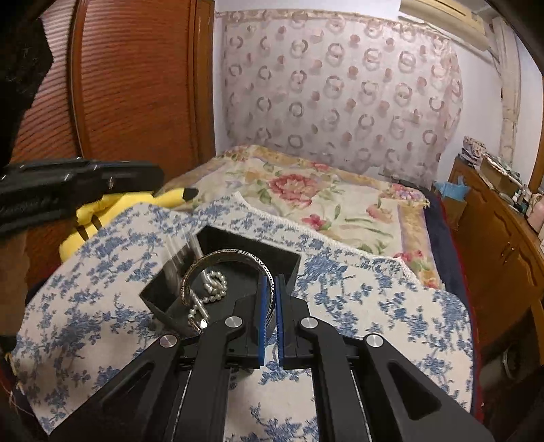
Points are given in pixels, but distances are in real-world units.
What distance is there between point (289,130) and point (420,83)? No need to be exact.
1.4m

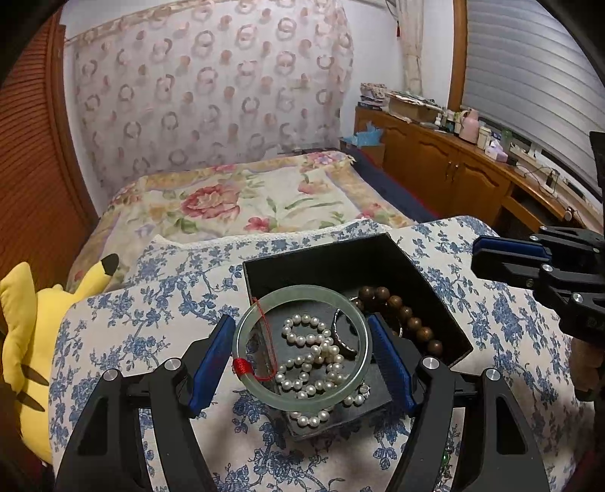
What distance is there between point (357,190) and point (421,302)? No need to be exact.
0.9m

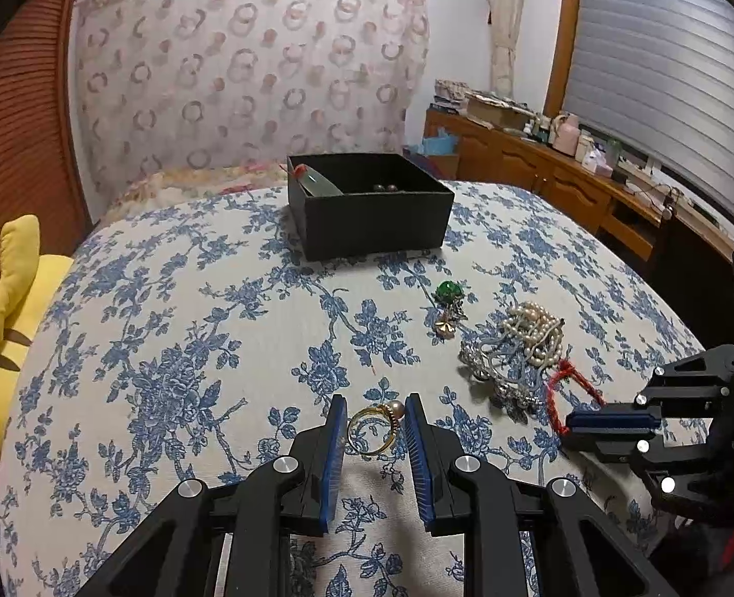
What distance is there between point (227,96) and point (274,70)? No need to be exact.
0.3m

